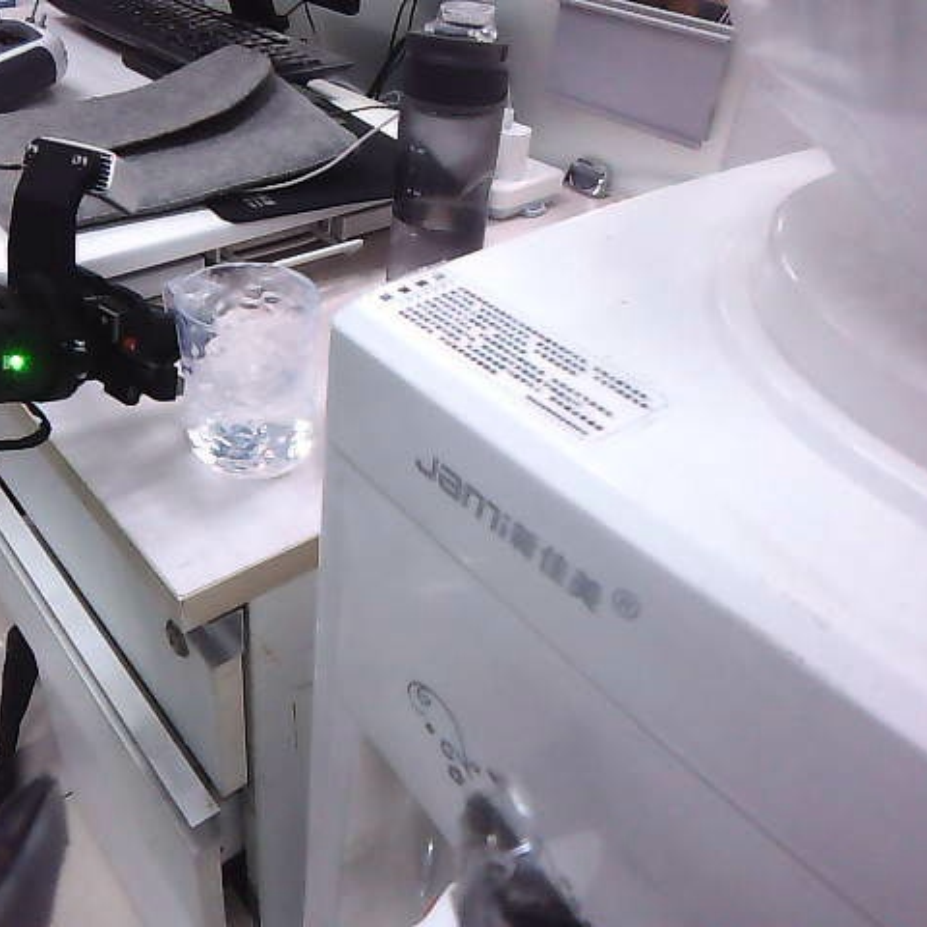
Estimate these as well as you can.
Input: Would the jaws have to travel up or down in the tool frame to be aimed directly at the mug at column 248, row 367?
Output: down
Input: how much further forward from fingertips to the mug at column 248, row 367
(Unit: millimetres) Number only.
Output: 347
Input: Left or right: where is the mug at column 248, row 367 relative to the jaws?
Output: left
